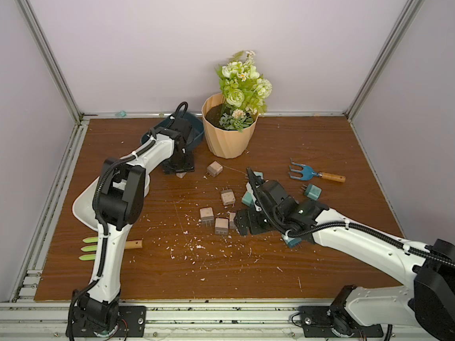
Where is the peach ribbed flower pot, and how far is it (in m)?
(225, 143), 0.991 m
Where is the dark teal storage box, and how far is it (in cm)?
(195, 122), 113.8 cm
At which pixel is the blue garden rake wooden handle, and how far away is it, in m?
(308, 173), 1.047 m
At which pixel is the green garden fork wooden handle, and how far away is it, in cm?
(129, 245), 86.5 cm
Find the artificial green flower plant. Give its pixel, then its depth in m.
(245, 91), 0.919 m
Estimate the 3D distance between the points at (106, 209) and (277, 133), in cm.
81.8
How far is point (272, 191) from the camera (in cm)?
64.7
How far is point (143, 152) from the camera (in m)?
0.668
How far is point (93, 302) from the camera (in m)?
0.647
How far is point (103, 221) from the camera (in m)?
0.614
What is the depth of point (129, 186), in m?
0.591
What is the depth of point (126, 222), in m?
0.599
